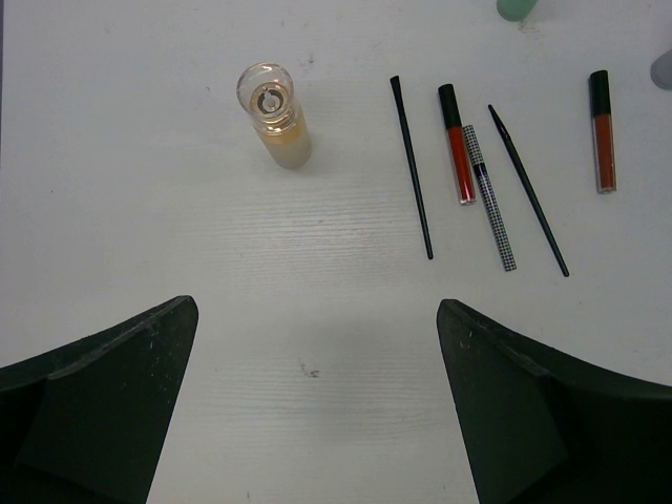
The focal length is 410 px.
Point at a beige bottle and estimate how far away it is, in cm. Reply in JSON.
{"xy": [265, 89], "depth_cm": 24.8}
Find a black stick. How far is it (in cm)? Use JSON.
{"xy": [395, 79], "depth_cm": 35.7}
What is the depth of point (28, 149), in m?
0.368
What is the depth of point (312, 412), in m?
0.345
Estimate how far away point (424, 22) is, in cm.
36.2
